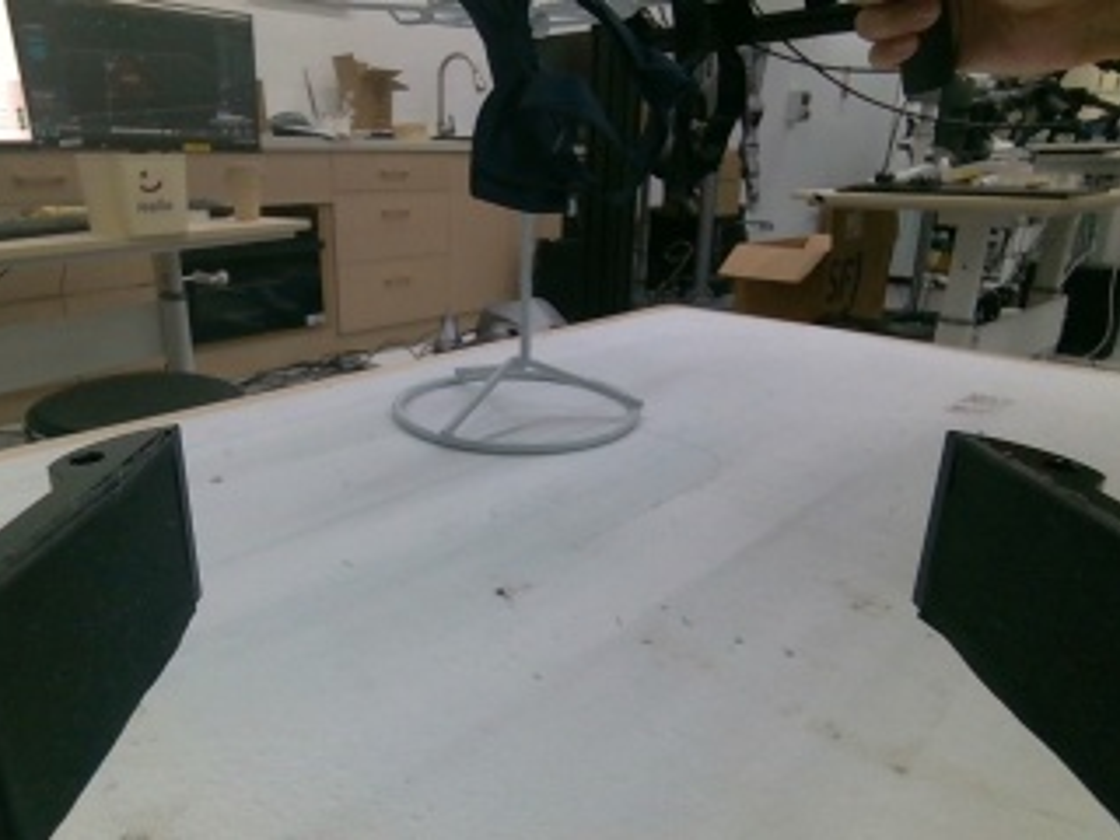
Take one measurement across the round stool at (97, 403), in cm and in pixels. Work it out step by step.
Physical span ≈ 28.8 cm
Edge pixels: (26, 418), (218, 378)
Span in pixels = sqrt((218 - 26)^2 + (418 - 378)^2) = 196 px
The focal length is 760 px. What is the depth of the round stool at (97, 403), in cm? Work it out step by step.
Depth = focal length * physical span / span in pixels = 760 * 28.8 / 196 = 111.7 cm
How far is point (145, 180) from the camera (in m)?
1.371
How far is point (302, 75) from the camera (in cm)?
280.9
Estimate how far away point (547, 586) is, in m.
0.253
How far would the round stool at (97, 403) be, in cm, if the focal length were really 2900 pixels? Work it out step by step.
Depth = focal length * physical span / span in pixels = 2900 * 28.8 / 196 = 426.1 cm
